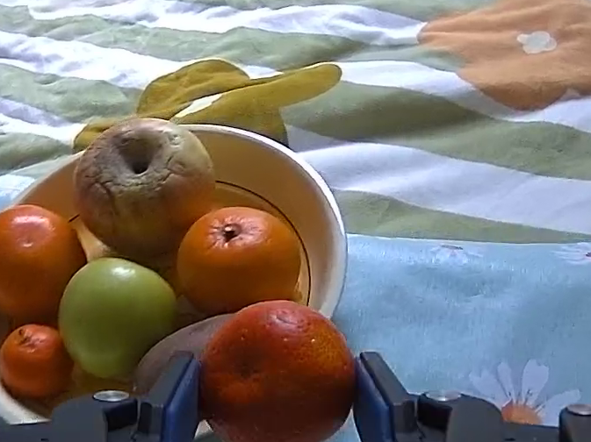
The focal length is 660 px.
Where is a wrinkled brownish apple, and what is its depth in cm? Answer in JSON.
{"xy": [142, 181], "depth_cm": 30.8}
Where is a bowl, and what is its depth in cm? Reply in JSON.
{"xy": [260, 174], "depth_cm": 35.6}
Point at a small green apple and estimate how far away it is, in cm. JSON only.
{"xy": [118, 308], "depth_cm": 27.2}
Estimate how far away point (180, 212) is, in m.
0.312
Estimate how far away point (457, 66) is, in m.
0.703
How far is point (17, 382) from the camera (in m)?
0.279
